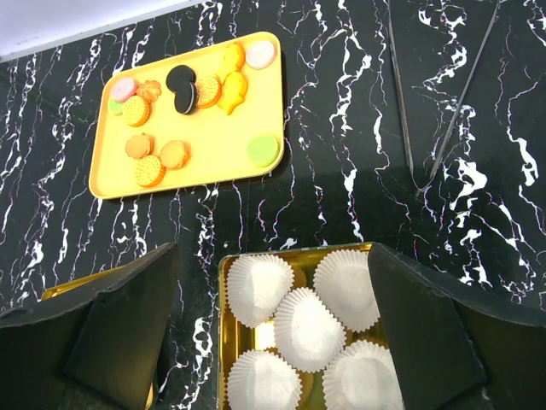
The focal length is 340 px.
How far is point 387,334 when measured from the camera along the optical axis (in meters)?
0.126

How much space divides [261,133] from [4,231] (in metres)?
0.465

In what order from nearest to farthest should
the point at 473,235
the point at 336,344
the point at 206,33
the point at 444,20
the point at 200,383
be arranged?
the point at 336,344 < the point at 473,235 < the point at 200,383 < the point at 444,20 < the point at 206,33

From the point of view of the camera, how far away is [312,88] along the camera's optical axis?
0.438 meters

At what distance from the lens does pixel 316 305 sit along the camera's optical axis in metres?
0.326

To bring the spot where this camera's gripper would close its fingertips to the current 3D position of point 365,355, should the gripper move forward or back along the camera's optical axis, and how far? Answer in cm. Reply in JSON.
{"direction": "forward", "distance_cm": 15.5}

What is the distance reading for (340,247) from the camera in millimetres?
332

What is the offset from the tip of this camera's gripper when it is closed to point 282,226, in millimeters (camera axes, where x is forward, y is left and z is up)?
(249, -9, -2)

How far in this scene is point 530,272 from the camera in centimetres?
30.9

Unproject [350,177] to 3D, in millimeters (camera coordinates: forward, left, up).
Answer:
(389, -86, 36)

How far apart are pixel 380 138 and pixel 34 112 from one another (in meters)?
0.620

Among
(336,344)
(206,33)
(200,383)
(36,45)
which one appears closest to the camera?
(336,344)

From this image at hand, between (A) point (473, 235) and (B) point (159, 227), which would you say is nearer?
(A) point (473, 235)

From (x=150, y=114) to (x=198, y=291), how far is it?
0.936 ft

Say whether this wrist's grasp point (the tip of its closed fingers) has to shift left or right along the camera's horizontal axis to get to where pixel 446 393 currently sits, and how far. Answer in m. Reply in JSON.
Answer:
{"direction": "right", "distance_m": 0.045}

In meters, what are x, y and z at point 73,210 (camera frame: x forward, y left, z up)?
(0.512, 0.313, -0.003)

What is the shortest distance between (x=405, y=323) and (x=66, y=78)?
71.7cm

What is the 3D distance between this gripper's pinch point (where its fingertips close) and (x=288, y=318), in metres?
0.205

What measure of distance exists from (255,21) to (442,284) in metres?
0.515

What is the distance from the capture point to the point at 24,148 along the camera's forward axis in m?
0.593

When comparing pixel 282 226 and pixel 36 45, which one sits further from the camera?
pixel 36 45

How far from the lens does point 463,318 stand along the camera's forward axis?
7.5 cm

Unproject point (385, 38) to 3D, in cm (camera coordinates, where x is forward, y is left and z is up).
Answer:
(42.6, -14.0, 21.8)

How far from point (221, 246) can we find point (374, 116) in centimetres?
24.4

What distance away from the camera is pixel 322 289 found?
330 mm

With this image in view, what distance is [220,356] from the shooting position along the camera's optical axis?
0.328 metres

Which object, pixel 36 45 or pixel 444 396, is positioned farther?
pixel 36 45
